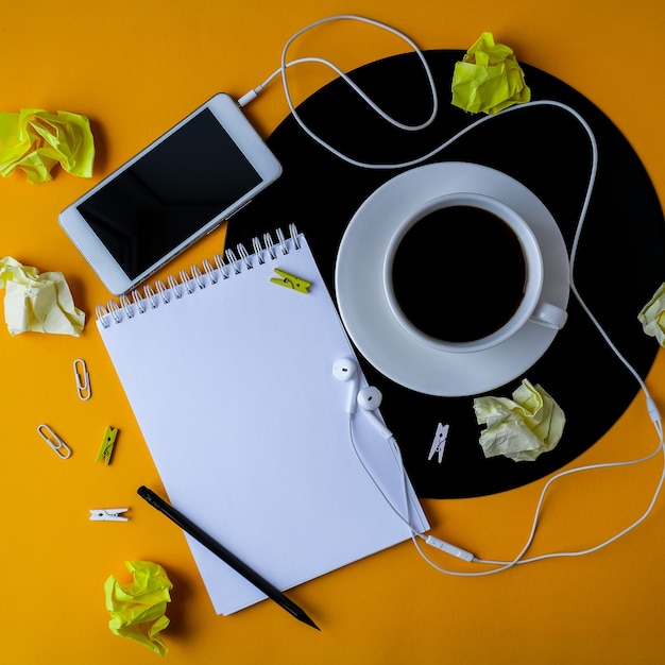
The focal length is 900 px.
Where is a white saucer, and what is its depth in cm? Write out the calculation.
Pixel: (375, 304)
Endpoints: (435, 164), (443, 395)
Span in the image = √((443 − 435)² + (395 − 164)²) = 231 px
Physical span ≈ 13.9 cm
Depth = focal length × physical span / span in the image = 900 × 13.9 / 231 = 54.2 cm
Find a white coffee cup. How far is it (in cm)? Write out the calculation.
Pixel: (530, 273)
Endpoints: (396, 228), (564, 322)
Span in the image = √((564 − 396)² + (322 − 228)²) = 193 px
Physical span ≈ 11.0 cm
Depth = focal length × physical span / span in the image = 900 × 11.0 / 193 = 51.3 cm
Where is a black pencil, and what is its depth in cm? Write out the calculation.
Pixel: (224, 556)
Endpoints: (139, 488), (318, 628)
Span in the image = √((318 − 139)² + (628 − 488)²) = 227 px
Physical span ≈ 14.8 cm
Depth = focal length × physical span / span in the image = 900 × 14.8 / 227 = 58.7 cm
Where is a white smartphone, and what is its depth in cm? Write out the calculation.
Pixel: (170, 193)
Endpoints: (85, 257), (255, 132)
Span in the image = √((255 − 85)² + (257 − 132)²) = 211 px
Physical span ≈ 13.7 cm
Depth = focal length × physical span / span in the image = 900 × 13.7 / 211 = 58.4 cm
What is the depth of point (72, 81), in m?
0.603
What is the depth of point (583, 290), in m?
0.573
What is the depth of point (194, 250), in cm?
59.3
